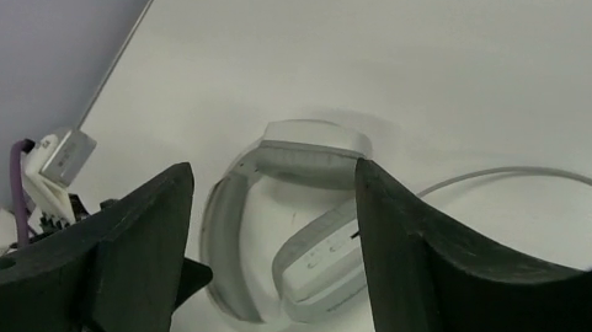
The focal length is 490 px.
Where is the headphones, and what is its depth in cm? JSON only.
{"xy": [316, 267], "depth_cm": 36.3}
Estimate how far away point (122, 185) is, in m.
0.66
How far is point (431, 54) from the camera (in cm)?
49.2
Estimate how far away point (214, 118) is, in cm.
61.4
